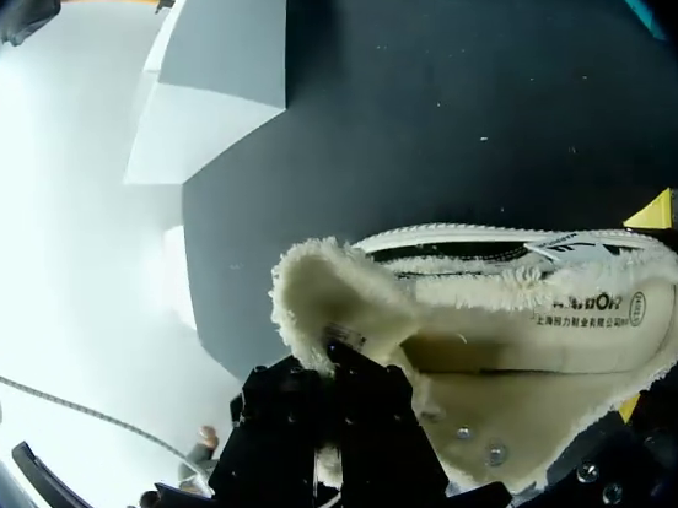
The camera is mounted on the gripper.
- Which is at less depth: the surface at column 321, row 107 or the surface at column 120, row 204?
- The surface at column 321, row 107.
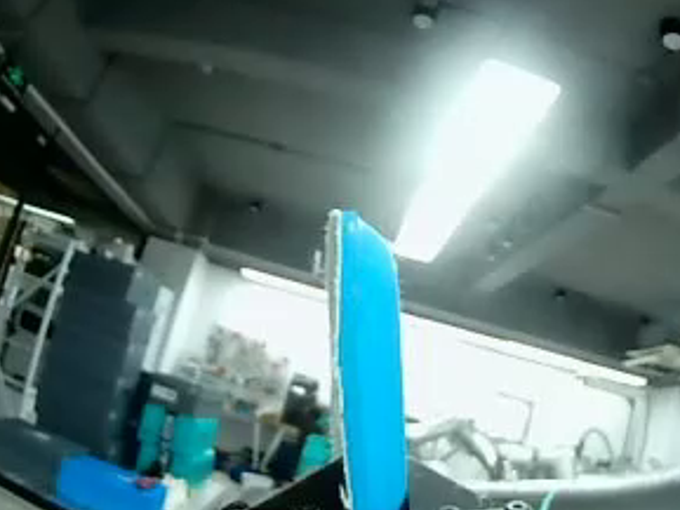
- Which is at less depth: the surface at column 427, row 19 or the surface at column 603, row 320?
- The surface at column 427, row 19.
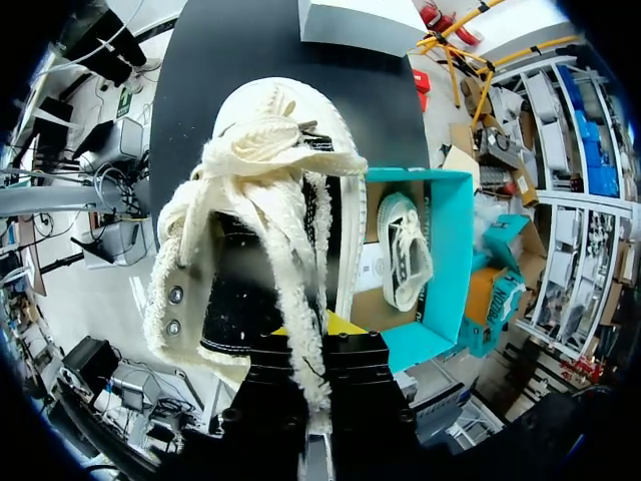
- Which is at less depth: the shoebox at column 446, row 261 or the surface at column 454, row 139?
- The shoebox at column 446, row 261.
